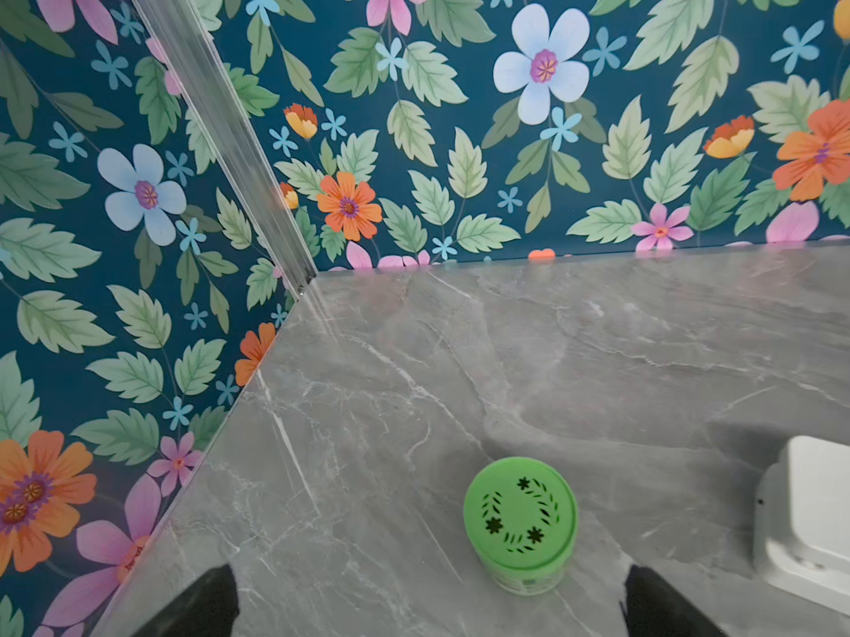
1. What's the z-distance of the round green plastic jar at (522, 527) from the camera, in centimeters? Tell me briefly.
The camera is separated from the round green plastic jar at (522, 527) by 23.7 cm.
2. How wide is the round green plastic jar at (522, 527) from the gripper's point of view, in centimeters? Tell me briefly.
Measured across, the round green plastic jar at (522, 527) comes to 6.6 cm.
